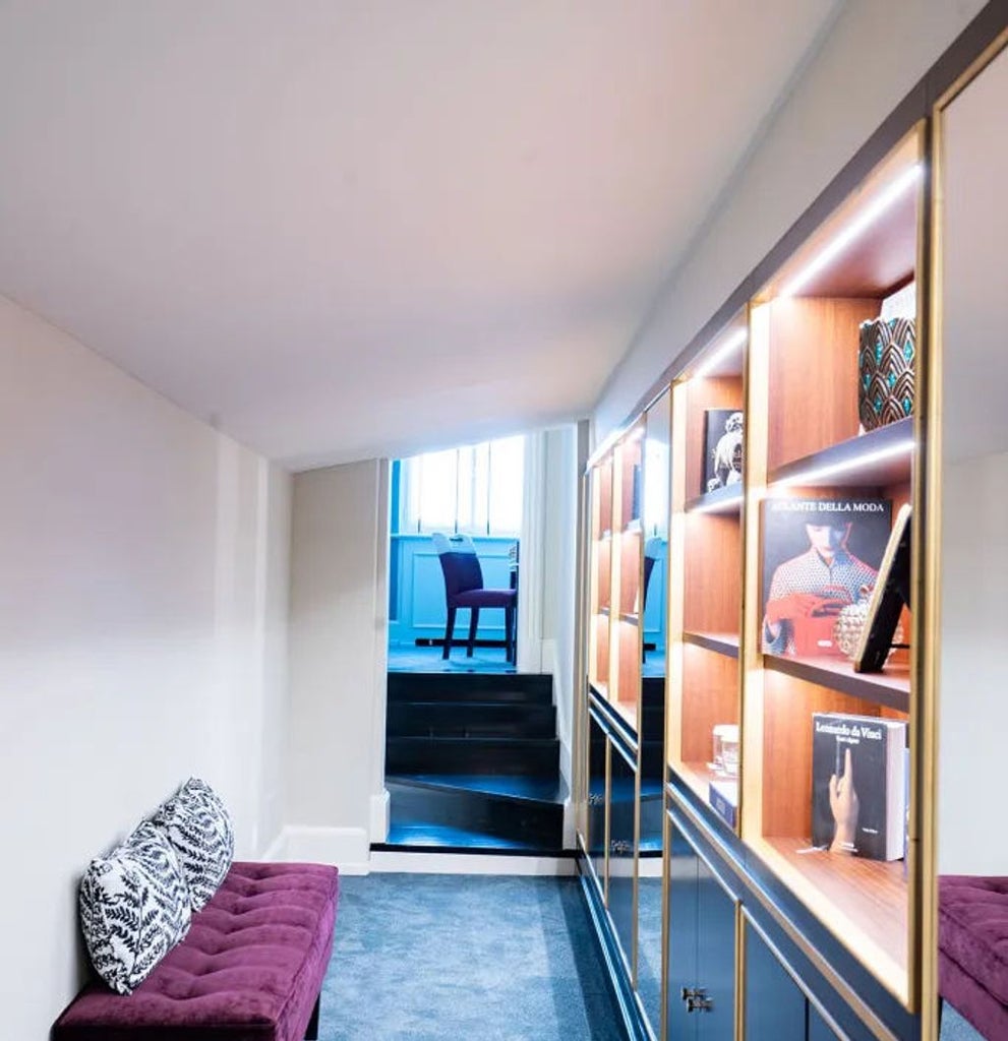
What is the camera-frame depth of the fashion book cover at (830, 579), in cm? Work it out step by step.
Opposite edges: (825, 497), (825, 658)
Physical size across the line of sight ≈ 27.0 cm
Apparent size = 658 - 497 = 161 px
Focal length ≈ 1060 px
Depth = focal length * physical size / apparent size = 1060 * 27.0 / 161 = 177.8 cm
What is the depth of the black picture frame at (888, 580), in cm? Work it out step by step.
Opposite edges: (912, 507), (867, 673)
Physical size across the line of sight ≈ 22.7 cm
Apparent size = sqrt((912 - 867)^2 + (673 - 507)^2) = 172 px
Depth = focal length * physical size / apparent size = 1060 * 22.7 / 172 = 139.9 cm
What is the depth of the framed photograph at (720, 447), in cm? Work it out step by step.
Opposite edges: (724, 410), (721, 489)
Physical size across the line of sight ≈ 18.3 cm
Apparent size = sqrt((724 - 721)^2 + (489 - 410)^2) = 79 px
Depth = focal length * physical size / apparent size = 1060 * 18.3 / 79 = 245.5 cm
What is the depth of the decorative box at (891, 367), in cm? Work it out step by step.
Opposite edges: (886, 318), (886, 425)
Physical size across the line of sight ≈ 15.4 cm
Apparent size = 425 - 318 = 107 px
Depth = focal length * physical size / apparent size = 1060 * 15.4 / 107 = 152.6 cm
